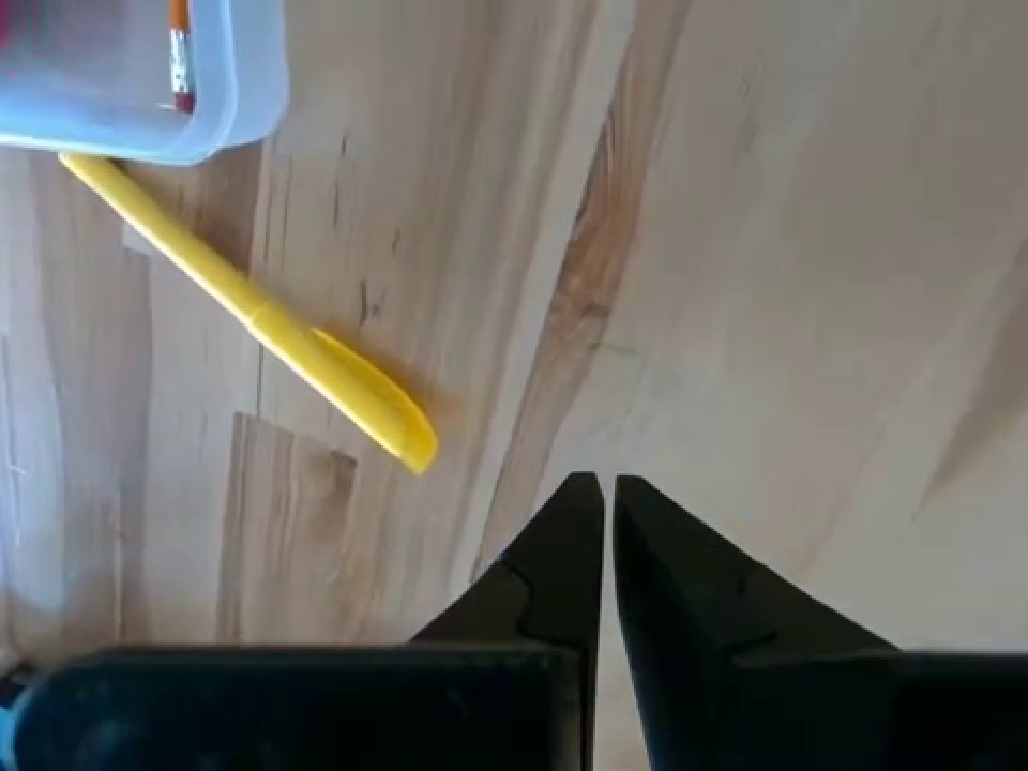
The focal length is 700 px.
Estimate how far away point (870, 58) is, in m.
0.144
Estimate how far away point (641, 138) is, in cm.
16.1
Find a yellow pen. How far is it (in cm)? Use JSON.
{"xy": [249, 311], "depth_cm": 19.9}
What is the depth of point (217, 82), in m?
0.181
